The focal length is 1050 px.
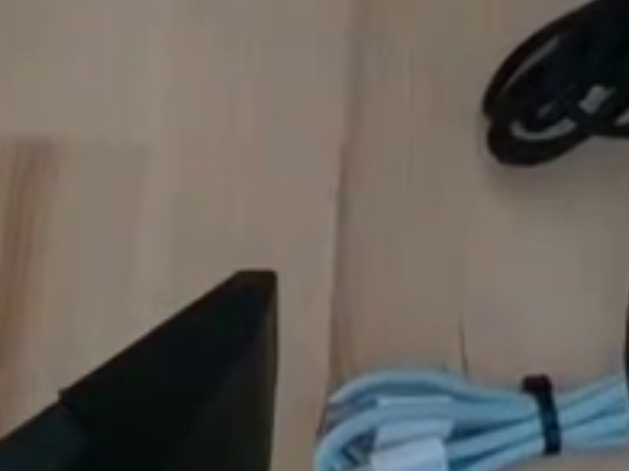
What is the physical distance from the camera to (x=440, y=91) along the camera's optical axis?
262 mm

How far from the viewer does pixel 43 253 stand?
0.255 meters

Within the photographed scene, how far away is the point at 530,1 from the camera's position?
26.7 centimetres

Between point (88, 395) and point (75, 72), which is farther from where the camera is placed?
point (75, 72)

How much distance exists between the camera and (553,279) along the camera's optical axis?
252 mm

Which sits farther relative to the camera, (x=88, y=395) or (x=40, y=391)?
(x=40, y=391)

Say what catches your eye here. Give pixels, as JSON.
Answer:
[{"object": "pale blue cable", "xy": [446, 440]}]

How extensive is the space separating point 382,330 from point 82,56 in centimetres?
10.2

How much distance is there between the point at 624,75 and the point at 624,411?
0.079 m

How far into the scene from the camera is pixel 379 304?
251 millimetres

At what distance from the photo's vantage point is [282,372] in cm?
24.8

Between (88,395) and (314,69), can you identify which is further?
(314,69)

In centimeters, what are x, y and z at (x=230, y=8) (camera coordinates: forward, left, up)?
(26.7, 2.1, 5.9)

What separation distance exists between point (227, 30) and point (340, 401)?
9.8cm

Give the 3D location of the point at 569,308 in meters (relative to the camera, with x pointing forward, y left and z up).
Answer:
(0.251, -0.062, -0.017)

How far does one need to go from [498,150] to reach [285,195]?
5.3 centimetres

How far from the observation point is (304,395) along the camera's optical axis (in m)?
0.247

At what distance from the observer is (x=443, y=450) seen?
233mm
